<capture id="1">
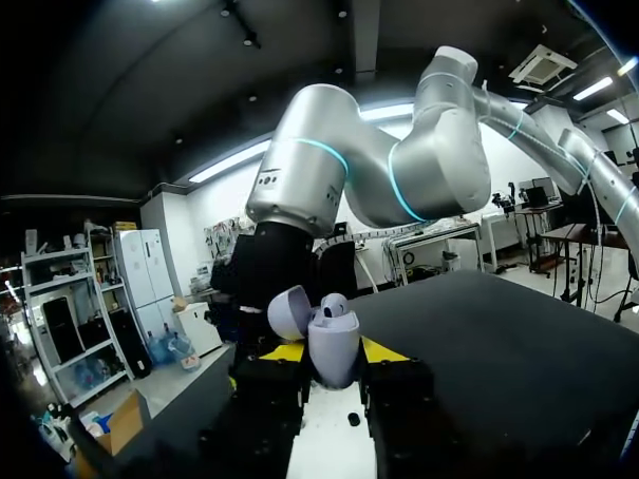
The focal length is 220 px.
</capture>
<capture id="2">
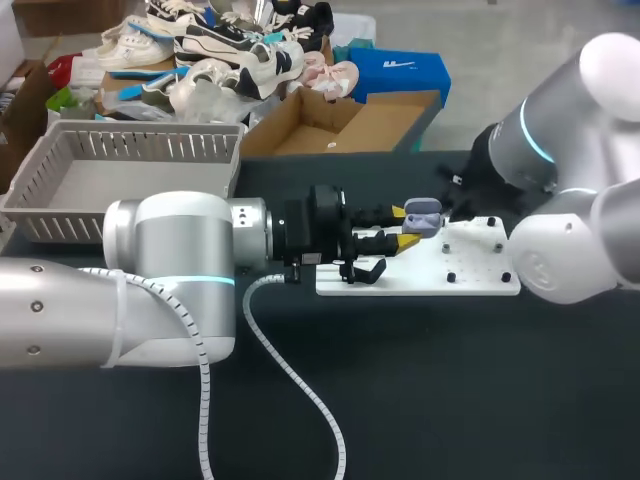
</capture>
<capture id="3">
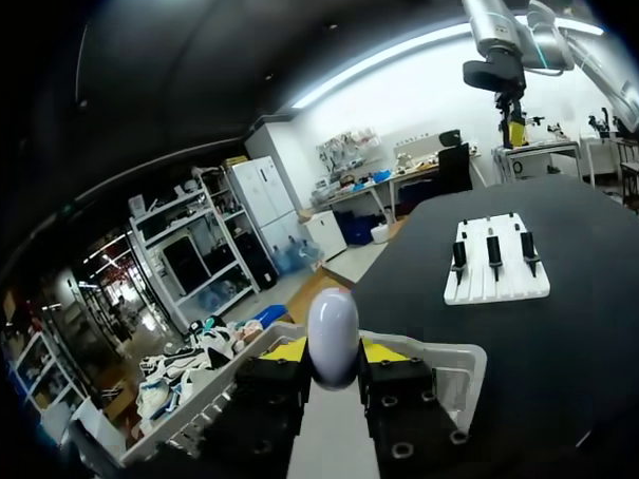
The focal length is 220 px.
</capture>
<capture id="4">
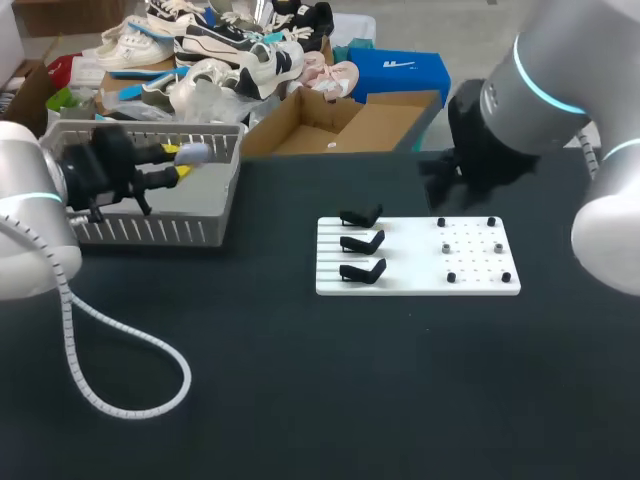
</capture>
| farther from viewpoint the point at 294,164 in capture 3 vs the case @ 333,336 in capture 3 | the point at 294,164 in capture 3 |
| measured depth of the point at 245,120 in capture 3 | 3.69 metres |
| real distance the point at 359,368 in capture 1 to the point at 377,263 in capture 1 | 3.00 metres |
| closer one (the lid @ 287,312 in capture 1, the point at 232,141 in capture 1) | the lid @ 287,312 in capture 1 |
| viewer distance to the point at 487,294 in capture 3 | 0.22 metres |
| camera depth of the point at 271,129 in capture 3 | 3.64 metres |
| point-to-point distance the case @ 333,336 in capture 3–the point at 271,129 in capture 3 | 4.20 metres |
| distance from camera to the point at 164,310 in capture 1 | 2.59 metres |
